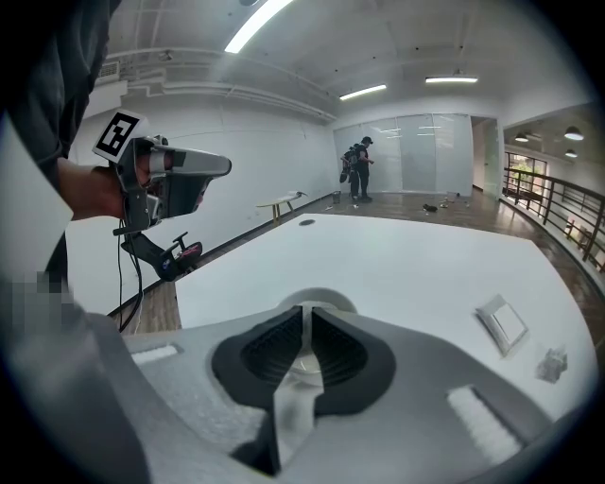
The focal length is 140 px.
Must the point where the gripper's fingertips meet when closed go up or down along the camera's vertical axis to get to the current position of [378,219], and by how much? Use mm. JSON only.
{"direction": "up", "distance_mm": 126}

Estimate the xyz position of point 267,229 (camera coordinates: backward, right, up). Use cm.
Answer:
(-283.1, -81.0, 25.8)

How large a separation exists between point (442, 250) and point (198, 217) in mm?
2669

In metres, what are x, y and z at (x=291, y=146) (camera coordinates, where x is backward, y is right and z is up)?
(-3.127, -0.406, 2.318)

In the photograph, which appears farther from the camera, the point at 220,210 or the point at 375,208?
the point at 375,208

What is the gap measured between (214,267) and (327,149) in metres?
4.987

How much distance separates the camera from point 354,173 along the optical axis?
3.221 m

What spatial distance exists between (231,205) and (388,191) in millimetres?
4247

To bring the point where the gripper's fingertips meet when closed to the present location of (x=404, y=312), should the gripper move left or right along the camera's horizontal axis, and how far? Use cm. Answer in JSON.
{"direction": "right", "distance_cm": 13.6}

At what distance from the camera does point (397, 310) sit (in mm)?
167

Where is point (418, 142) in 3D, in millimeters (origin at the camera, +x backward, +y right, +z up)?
(-2819, 2931, 2664)

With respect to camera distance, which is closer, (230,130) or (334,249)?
(334,249)

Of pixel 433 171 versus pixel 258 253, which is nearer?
pixel 258 253

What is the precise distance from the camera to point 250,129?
2262mm

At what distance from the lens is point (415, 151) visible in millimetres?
2988

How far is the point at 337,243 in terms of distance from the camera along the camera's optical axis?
358 mm

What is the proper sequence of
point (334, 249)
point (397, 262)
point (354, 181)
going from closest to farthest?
1. point (397, 262)
2. point (334, 249)
3. point (354, 181)

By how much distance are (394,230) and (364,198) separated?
11.743 feet

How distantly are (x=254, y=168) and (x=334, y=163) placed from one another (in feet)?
10.065

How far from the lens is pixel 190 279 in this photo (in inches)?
12.12

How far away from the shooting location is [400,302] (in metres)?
0.177

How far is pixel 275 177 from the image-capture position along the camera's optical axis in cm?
296.8

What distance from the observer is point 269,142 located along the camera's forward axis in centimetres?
265.6

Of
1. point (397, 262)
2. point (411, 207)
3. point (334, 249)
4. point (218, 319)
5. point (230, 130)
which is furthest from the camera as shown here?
point (411, 207)

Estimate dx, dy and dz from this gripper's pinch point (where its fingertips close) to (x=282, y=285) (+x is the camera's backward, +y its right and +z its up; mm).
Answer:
(-148, -41, -27)

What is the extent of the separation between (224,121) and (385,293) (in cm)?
314.7

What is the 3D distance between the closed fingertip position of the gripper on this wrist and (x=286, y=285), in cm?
15.4
